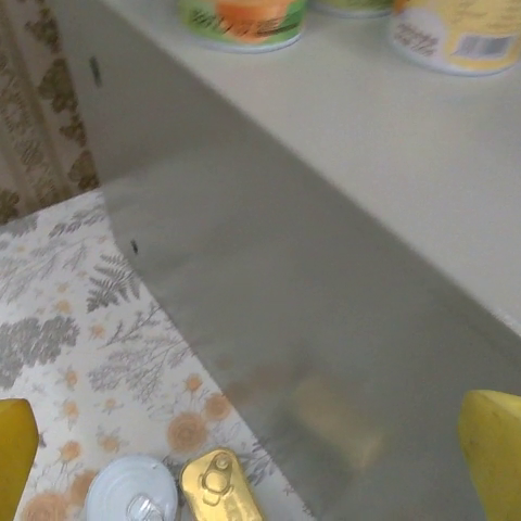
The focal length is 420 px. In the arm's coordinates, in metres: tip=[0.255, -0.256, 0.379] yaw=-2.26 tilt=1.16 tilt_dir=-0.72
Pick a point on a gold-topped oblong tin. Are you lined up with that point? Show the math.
Gold-topped oblong tin: pixel (216, 487)
Spot straight below the gripper: (242, 436)
Gap right in the picture ≈ -0.004 m
Gap up in the picture ≈ 0.052 m, after correcting for the viewing angle (in raw pixels, the point is below the landing spot)
Picture right, in the arm's axes = (cos(yaw), sin(yaw)) = (cos(-2.26), sin(-2.26)) = (-0.636, -0.772)
Picture up, in the arm's axes = (-sin(yaw), cos(yaw)) = (0.772, -0.636)
Move = gap right × picture right + gap up × picture up = -0.004 × (-0.636, -0.772) + 0.052 × (0.772, -0.636) = (0.043, -0.030) m
New position = tip + move = (0.255, -0.256) + (0.043, -0.030) = (0.298, -0.286) m
Distance to move = √(0.043² + (-0.030)²) = 0.052 m
Lined up (within 0.02 m)? 0.052 ≥ 0.02, so no
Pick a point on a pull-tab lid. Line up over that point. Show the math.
Pull-tab lid: pixel (134, 488)
Spot straight below the gripper: (242, 436)
Gap right in the picture ≈ -0.073 m
Gap up in the picture ≈ 0.049 m, after correcting for the viewing angle (in raw pixels, the point is below the landing spot)
Picture right, in the arm's axes = (cos(yaw), sin(yaw)) = (cos(-2.26), sin(-2.26)) = (-0.636, -0.772)
Picture up, in the arm's axes = (-sin(yaw), cos(yaw)) = (0.772, -0.636)
Move = gap right × picture right + gap up × picture up = -0.073 × (-0.636, -0.772) + 0.049 × (0.772, -0.636) = (0.084, 0.025) m
New position = tip + move = (0.255, -0.256) + (0.084, 0.025) = (0.339, -0.231) m
Distance to move = √(0.084² + 0.025²) = 0.088 m
Already lined up (within 0.02 m)? 0.088 ≥ 0.02, so no
